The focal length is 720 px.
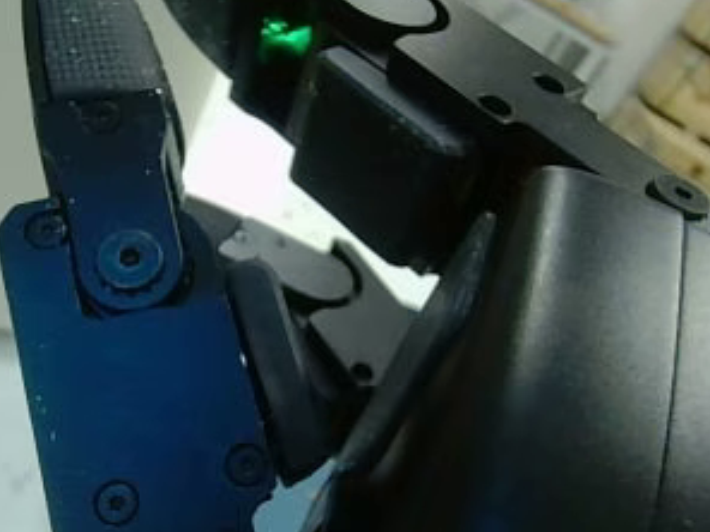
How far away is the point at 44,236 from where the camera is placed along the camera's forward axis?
0.079 m

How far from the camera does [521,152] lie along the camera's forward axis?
0.296ft

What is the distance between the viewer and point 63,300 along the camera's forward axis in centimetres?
7.7

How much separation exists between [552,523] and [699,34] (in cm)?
304.9

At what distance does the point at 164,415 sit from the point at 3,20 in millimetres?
142

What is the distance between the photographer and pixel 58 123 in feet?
0.261

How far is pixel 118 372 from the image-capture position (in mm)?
76

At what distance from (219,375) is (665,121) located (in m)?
2.966

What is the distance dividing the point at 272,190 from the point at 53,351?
0.344m

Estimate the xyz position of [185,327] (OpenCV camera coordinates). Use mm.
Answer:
(-19, 7, 78)

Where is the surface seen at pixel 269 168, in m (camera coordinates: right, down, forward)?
(-0.051, -0.057, 0.435)

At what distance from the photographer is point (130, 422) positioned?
0.076 m

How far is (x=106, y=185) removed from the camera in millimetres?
79

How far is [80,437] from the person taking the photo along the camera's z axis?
7.5cm

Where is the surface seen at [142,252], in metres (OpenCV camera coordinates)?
(-0.023, -0.001, 0.079)

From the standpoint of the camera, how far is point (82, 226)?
0.256 feet
